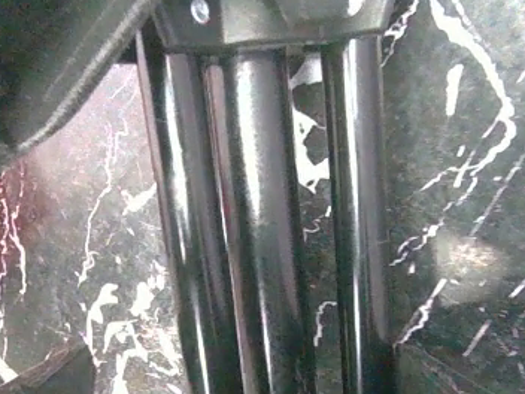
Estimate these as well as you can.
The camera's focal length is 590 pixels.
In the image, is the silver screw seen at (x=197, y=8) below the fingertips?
No.
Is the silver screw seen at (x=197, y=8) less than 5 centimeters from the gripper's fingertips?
No.
